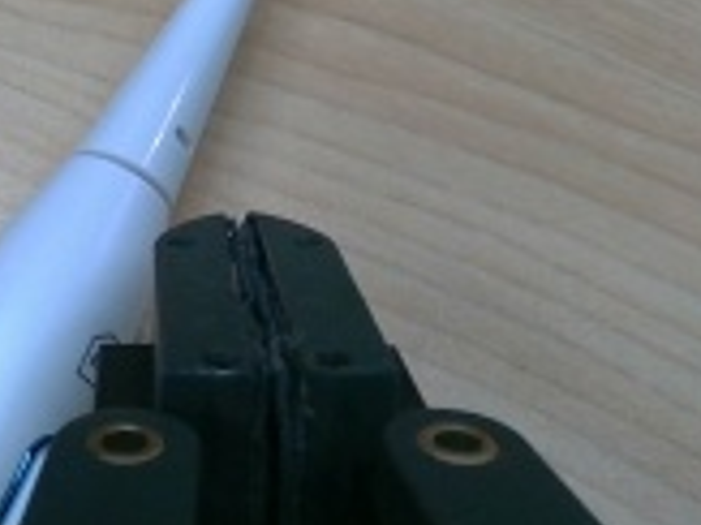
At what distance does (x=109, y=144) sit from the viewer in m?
0.119

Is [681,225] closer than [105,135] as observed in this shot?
No

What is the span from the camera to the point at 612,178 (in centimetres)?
15.1

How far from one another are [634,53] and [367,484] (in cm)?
10.9

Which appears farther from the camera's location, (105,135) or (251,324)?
(105,135)

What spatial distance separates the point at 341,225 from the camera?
5.55 inches

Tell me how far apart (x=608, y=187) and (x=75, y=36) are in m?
0.087

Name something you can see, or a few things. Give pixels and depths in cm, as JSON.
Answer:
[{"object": "white electric toothbrush", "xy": [109, 213], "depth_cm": 11.0}]

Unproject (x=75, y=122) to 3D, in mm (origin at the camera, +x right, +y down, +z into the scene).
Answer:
(-43, -22, 142)

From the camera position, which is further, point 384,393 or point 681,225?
point 681,225

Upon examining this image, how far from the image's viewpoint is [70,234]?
10.7cm

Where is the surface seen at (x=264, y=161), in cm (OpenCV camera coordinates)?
(-1.3, -1.6, 14.4)

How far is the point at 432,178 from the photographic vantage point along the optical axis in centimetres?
14.7

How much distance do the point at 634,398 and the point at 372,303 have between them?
0.120ft

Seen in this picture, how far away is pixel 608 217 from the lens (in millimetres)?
148

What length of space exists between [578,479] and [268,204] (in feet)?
0.184

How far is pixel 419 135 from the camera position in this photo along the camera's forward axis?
0.491ft

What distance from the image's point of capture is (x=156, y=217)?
0.382 feet
